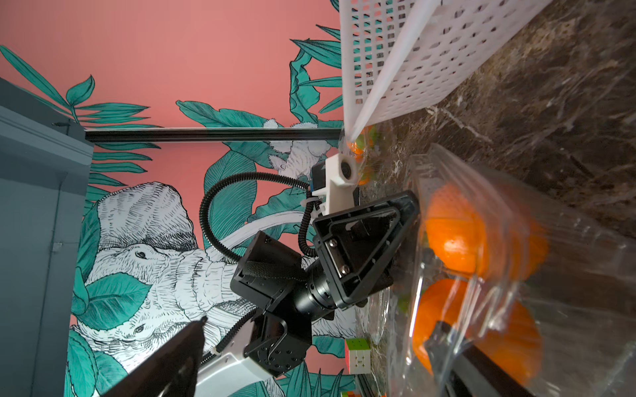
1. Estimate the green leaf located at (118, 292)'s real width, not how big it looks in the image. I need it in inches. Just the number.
7.0
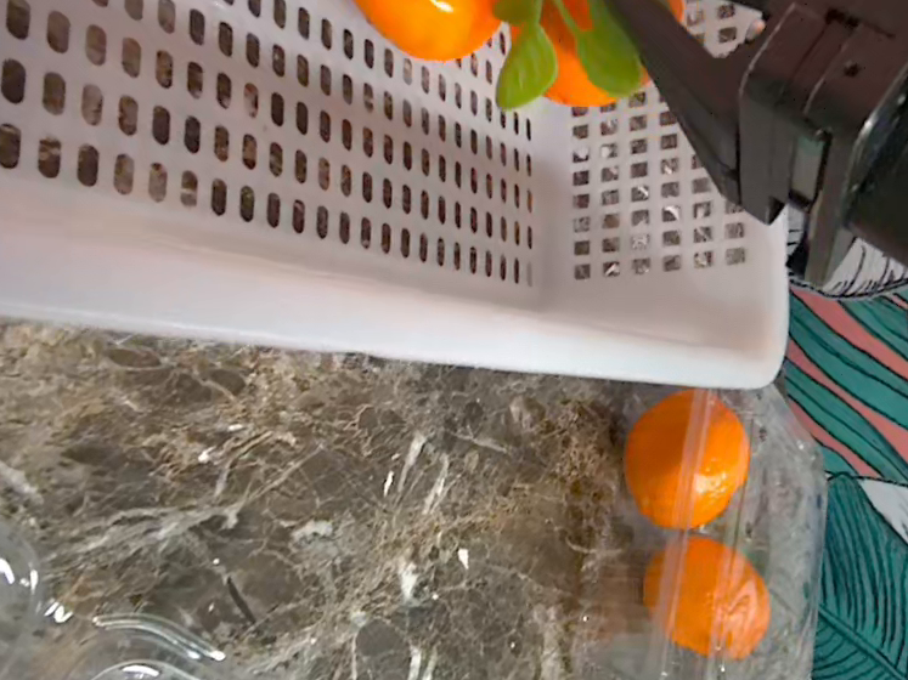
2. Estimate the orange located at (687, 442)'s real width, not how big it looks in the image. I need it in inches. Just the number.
2.4
